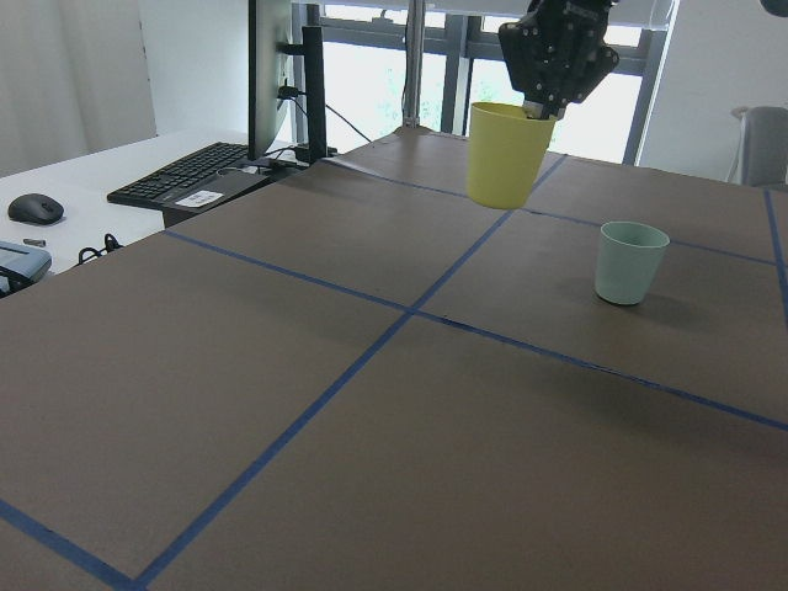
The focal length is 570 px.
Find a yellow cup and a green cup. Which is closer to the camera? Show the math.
Yellow cup: at (507, 142), depth ≈ 53.5 cm
Green cup: at (633, 246), depth ≈ 65.0 cm
Compare the depths: 53.5 < 65.0
Answer: yellow cup
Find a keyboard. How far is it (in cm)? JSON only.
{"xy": [179, 179], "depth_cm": 120.0}
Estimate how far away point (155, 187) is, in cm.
115.4
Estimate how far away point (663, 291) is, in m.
0.734
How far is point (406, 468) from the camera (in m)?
0.452
